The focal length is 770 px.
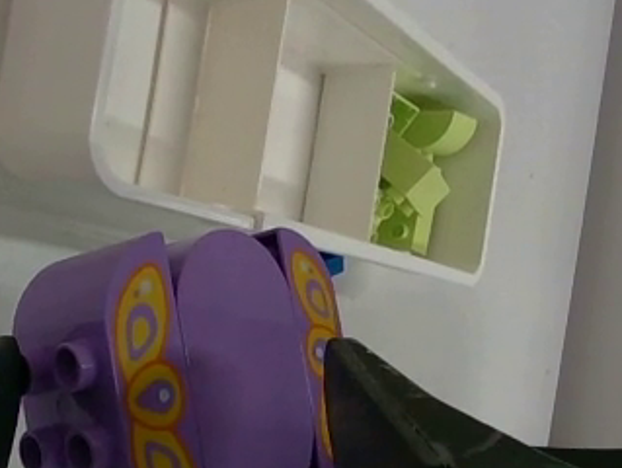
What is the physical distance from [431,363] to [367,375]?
1.352 ft

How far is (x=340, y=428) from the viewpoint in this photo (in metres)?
0.136

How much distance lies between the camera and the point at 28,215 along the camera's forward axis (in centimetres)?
23.9

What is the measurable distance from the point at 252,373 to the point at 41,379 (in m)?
0.045

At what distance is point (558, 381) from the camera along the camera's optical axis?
828mm

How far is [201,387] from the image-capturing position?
5.94 inches

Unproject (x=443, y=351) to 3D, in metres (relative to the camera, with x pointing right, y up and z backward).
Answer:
(0.090, -0.082, -0.536)

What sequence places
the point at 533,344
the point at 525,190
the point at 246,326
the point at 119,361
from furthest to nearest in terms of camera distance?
the point at 533,344
the point at 525,190
the point at 246,326
the point at 119,361

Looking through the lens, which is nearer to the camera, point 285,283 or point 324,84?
point 285,283

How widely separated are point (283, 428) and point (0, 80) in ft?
0.449

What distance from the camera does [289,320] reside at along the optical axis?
0.177 metres

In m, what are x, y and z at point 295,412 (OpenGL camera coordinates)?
(-0.004, -0.040, -0.172)

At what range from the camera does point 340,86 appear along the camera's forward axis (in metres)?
0.364

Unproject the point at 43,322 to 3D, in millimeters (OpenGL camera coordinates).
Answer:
(-53, -17, -145)

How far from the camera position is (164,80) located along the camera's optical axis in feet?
0.927

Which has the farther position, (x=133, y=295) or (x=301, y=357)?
(x=301, y=357)

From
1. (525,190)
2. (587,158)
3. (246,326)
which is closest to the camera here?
(246,326)

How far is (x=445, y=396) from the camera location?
54.7 centimetres

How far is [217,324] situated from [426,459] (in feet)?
0.254

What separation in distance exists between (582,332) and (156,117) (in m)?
0.657

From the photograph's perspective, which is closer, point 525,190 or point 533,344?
point 525,190

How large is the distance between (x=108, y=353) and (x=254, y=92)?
6.47 inches

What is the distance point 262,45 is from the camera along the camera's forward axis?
28.1cm
